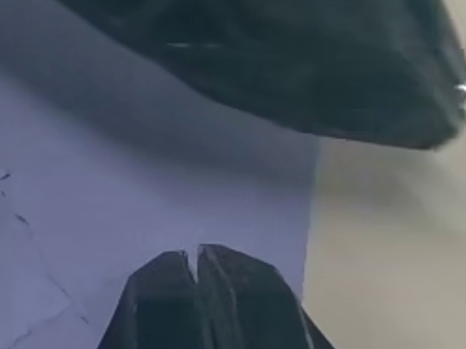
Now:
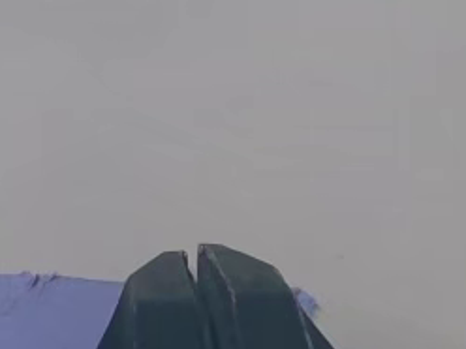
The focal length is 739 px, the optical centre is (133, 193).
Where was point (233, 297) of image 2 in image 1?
on the gripper
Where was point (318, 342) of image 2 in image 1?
on the gripper
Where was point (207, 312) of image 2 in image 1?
on the gripper
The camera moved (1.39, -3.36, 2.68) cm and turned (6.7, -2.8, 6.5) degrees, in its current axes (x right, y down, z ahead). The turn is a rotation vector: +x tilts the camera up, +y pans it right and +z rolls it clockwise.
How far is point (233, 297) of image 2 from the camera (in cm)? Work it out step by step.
Match in image 1: it moves with the camera, so can't triangulate
Depth ≈ 7.4 cm
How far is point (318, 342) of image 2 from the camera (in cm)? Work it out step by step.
Match in image 1: it moves with the camera, so can't triangulate
Depth ≈ 7.3 cm
